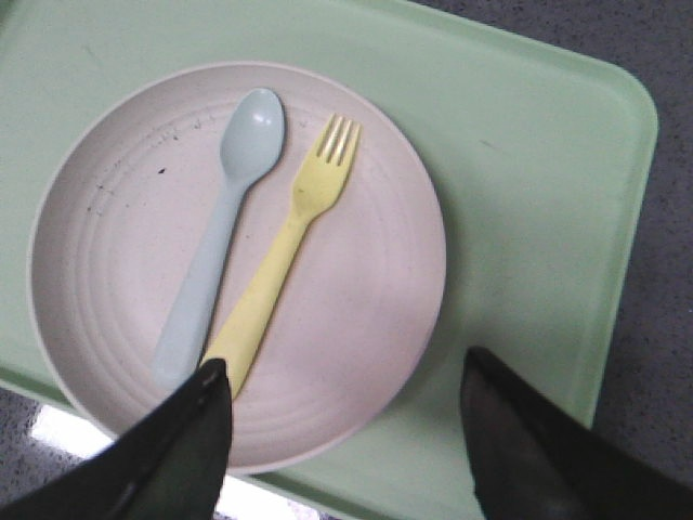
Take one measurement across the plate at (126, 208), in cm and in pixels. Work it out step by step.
Physical size ≈ 19.6 cm
Opposite edges: (45, 199), (434, 324)
Size in the image = √((434 - 45)² + (324 - 199)²) = 409 px
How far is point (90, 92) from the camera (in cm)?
30.1
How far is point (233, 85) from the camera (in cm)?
28.8
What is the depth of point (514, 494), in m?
0.09
